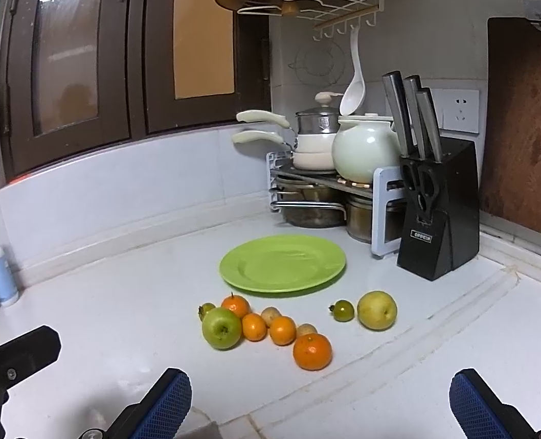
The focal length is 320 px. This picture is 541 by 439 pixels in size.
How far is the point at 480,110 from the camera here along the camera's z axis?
489mm

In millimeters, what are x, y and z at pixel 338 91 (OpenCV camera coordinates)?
(160, -336, 753)

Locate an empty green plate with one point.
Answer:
[282, 264]

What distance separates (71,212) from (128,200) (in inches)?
6.03

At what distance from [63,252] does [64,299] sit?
0.608ft

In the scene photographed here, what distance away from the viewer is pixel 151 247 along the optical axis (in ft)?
2.423

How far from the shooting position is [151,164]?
2.406 ft

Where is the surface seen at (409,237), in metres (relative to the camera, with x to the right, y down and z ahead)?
(0.235, 0.026, 0.499)

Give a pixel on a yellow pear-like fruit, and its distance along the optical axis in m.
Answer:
[377,310], 0.353 m

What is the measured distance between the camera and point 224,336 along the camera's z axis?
35.3 cm

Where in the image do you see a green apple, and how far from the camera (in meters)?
(222, 327), 0.355 meters

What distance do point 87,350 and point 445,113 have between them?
0.776m

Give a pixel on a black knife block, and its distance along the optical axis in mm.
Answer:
(438,226), 447 mm

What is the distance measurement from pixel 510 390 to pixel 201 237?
2.278 feet

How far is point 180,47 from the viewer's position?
0.752m

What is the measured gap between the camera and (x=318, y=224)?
29.31 inches

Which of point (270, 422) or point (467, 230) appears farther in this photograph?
point (467, 230)

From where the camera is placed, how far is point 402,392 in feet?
0.865

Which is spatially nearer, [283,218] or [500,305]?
[500,305]

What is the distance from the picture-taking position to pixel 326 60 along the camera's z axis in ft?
2.479

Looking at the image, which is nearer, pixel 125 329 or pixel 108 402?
pixel 108 402
